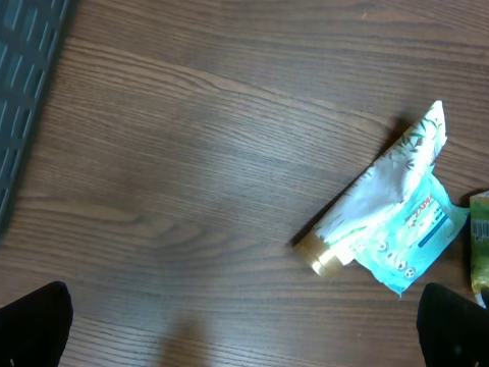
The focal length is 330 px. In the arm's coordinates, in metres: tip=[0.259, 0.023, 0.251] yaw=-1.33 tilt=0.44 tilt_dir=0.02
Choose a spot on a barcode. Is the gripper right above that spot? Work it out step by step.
Barcode: at (486, 228)
Going straight down, the gripper lands at: (212, 210)
Error right in the picture ~ 0.297 m
Error up in the picture ~ -0.016 m
Picture right, in the arm's axes = (cos(yaw), sin(yaw)) = (cos(-1.33), sin(-1.33)) = (0.238, -0.971)
Picture up, in the arm's axes = (-sin(yaw), cos(yaw)) = (0.971, 0.238)
Move = error right * picture right + error up * picture up = 0.297 * (0.238, -0.971) + (-0.016) * (0.971, 0.238) = (0.055, -0.292) m
Target = tip + move = (0.259, 0.023) + (0.055, -0.292) = (0.314, -0.269) m
Length of the move = sqrt(0.055**2 + (-0.292)**2) = 0.297 m
Lined up (within 0.02 m)? 0.297 >= 0.02, so no
